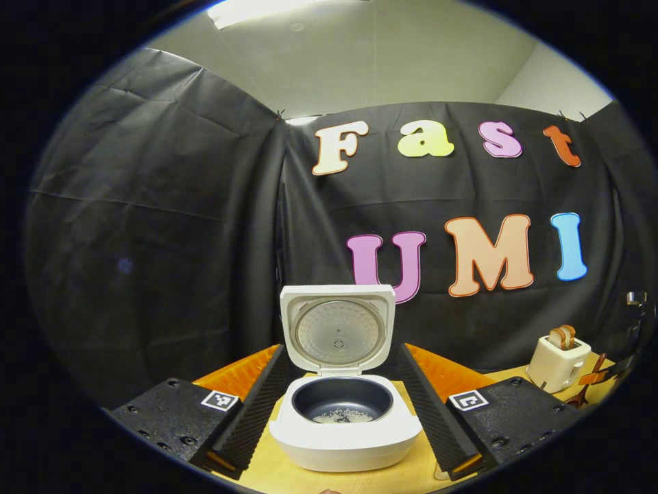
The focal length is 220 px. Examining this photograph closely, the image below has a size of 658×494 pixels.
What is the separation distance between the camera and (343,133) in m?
0.92

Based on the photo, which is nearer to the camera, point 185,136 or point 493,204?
point 185,136

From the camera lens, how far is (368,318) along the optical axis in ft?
1.39

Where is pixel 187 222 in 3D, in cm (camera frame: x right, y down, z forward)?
(-39.0, -7.6, 51.0)

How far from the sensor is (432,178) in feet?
2.30

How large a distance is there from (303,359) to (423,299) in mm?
462

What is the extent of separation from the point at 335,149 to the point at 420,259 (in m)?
0.67

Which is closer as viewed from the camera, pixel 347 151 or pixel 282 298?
pixel 282 298

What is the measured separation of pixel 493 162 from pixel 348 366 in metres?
0.89

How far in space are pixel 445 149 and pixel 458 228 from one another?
35.7cm

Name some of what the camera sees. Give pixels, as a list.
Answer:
- white rice cooker (345,432)
- toaster (557,360)

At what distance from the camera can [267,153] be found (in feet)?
3.00

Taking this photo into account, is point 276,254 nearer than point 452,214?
No

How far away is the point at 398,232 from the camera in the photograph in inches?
29.48

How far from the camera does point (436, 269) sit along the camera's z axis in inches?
26.47

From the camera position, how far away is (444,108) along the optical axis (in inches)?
26.83

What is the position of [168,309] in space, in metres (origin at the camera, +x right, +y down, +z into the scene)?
(-0.410, 0.174, 0.427)

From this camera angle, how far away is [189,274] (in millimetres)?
509
